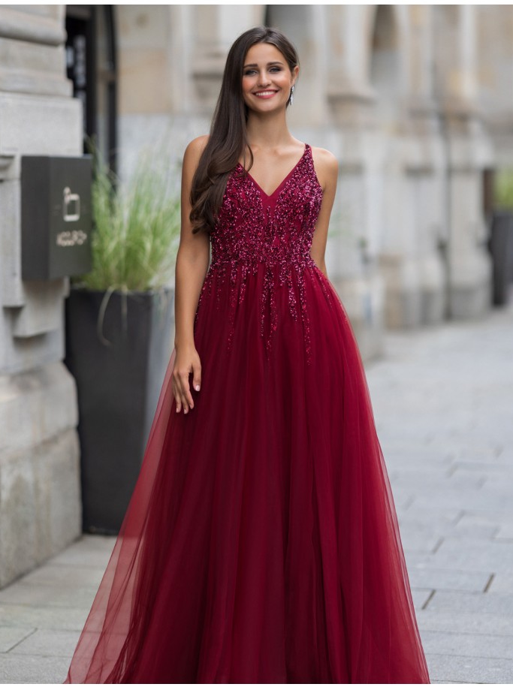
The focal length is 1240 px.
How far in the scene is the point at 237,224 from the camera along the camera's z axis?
12.1 feet

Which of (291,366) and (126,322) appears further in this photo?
(126,322)

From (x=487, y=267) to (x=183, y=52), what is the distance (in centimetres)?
846

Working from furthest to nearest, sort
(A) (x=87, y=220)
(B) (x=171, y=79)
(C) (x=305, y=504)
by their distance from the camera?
(B) (x=171, y=79)
(A) (x=87, y=220)
(C) (x=305, y=504)

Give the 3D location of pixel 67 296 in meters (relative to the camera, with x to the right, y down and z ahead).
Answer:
(-0.87, -0.24, 5.71)

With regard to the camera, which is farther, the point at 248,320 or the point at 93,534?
the point at 93,534

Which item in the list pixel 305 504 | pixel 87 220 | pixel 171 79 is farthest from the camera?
pixel 171 79

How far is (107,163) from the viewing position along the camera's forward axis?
7888 millimetres

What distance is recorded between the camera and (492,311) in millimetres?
16248

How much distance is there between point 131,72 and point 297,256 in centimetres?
452

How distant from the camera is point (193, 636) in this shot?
3.68 metres

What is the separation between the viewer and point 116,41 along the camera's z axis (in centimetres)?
788

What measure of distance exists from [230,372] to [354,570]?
0.69 meters

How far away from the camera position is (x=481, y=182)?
1623 cm

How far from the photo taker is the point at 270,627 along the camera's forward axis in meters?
3.61

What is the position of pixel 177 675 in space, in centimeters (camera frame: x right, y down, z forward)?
(-23, 97, 368)

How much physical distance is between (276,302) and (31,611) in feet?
5.88

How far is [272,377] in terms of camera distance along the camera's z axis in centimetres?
370

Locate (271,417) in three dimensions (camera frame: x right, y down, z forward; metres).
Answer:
(0.04, 0.21, 3.67)

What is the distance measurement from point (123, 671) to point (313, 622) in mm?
611

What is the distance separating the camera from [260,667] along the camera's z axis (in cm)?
360

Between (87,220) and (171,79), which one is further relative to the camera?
(171,79)

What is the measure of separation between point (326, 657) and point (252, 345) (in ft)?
3.10
